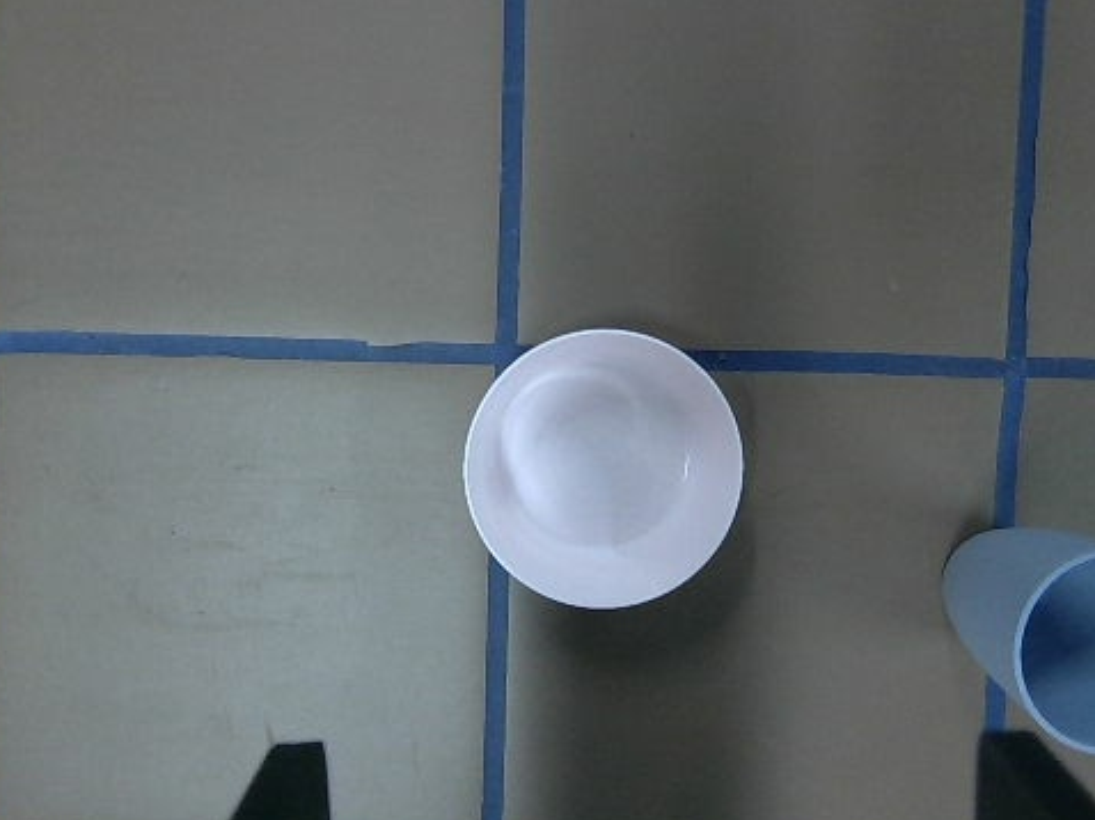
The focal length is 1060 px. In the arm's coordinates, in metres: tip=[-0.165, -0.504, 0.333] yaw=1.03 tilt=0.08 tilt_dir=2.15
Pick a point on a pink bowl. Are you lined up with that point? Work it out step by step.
Pink bowl: at (605, 468)
Spot straight below the gripper: (566, 476)
Error right in the picture: about 0.018 m
Error up in the picture: about 0.004 m
Picture right, in the arm's axes = (cos(yaw), sin(yaw)) = (cos(1.03), sin(1.03)) = (0.515, 0.857)
Picture up, in the arm's axes = (-sin(yaw), cos(yaw)) = (-0.857, 0.515)
Move = error right * picture right + error up * picture up = 0.018 * (0.515, 0.857) + 0.004 * (-0.857, 0.515) = (0.006, 0.017) m
Goal = tip + move = (-0.165, -0.504) + (0.006, 0.017) = (-0.159, -0.487) m
Length of the move = sqrt(0.006^2 + 0.017^2) = 0.018 m
Lined up (within 0.02 m)? 0.018 < 0.02, so yes
